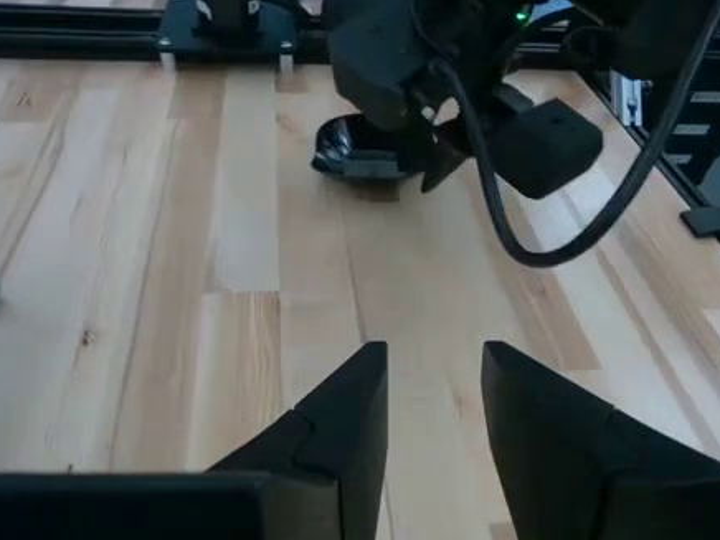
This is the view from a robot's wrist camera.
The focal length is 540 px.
1. In the actual world, the spot at pixel (x=715, y=108) is how far from the spot at pixel (x=369, y=109)? I need it in cm. Number only.
55.7
2. please estimate depth for the spot at pixel (x=715, y=108)
I need it in cm. Number only.
61.2
3. How far back is the spot at pixel (x=225, y=337) relative to the spot at pixel (x=440, y=474), as seen by the camera? I need it in cm. Number only.
4.9
4. the depth at the spot at pixel (x=261, y=40)? I need it in cm. Number only.
50.5
5. How far apart are the spot at pixel (x=440, y=474) and the spot at pixel (x=641, y=387) in real space, point to point? I need it in cm. Number only.
12.9
6. Depth of the spot at pixel (x=641, y=387) from the viewer? I need it in cm. Number only.
28.7
